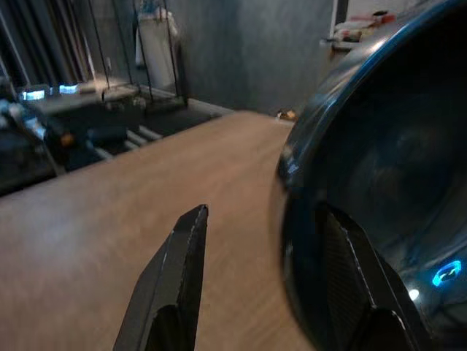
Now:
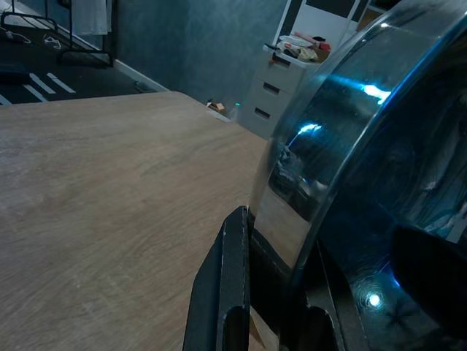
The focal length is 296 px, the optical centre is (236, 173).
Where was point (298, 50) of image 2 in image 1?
[359, 32]
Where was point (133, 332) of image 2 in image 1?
[227, 337]
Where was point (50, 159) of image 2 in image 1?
[142, 196]
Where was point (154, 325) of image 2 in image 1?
[245, 330]
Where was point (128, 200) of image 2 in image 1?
[209, 219]
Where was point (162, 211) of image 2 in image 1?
[240, 224]
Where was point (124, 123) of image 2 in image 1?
[197, 151]
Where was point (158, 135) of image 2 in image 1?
[228, 155]
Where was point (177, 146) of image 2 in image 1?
[247, 161]
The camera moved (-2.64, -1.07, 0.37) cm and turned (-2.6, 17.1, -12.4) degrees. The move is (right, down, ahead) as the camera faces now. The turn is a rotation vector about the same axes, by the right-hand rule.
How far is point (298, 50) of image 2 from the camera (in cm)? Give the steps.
Match in image 1: (359, 32)
Lens distortion: small
Without the rotation = (359, 32) rotated by (2.6, -17.1, 12.4) degrees = (293, 47)
Shift in x = 293 - 298 = -5 px, too small to triangulate
Estimated depth: about 144.2 cm
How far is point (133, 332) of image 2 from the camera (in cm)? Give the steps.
Match in image 1: (227, 337)
Lens distortion: small
Without the rotation = (227, 337) rotated by (2.6, -17.1, 12.4) degrees = (101, 315)
Shift in x = 101 - 133 = -32 px
Pixels from centre = 101 - 236 = -135 px
Depth = (focal length * move right - pixels from centre * move ahead) / shift = (296 * (-2.64) - (-135) * 0.37) / (-32) = (-781.44 - (-49.95)) / (-32) = -731.49 / (-32) = 22.9 cm
